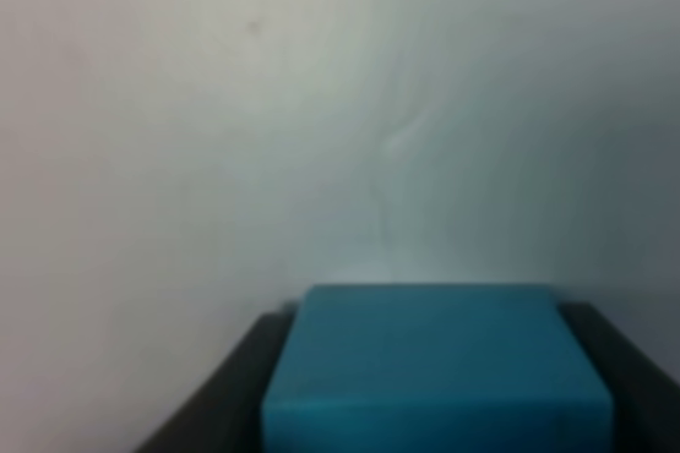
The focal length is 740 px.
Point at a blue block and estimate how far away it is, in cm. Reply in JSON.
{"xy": [390, 367], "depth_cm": 10.5}
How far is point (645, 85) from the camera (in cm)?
12.0
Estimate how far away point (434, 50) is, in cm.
12.0
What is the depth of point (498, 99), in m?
0.121
